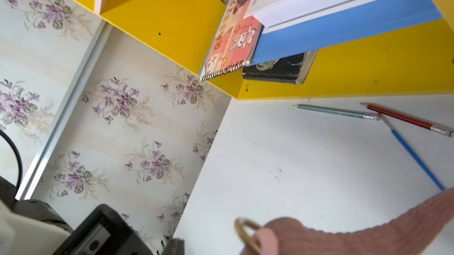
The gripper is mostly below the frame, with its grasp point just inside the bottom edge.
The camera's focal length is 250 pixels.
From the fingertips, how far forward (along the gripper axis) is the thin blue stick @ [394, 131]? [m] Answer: Moving straight along its axis, the tool tip reaches the level of the thin blue stick @ [394, 131] after 0.217m.
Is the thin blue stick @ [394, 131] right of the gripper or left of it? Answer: The thin blue stick @ [394, 131] is positioned to the gripper's right.
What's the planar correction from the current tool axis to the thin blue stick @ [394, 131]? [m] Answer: In the tool frame, pointing the fingers straight at the thin blue stick @ [394, 131] calls for a shift of 0.239m to the right and 0.079m down.
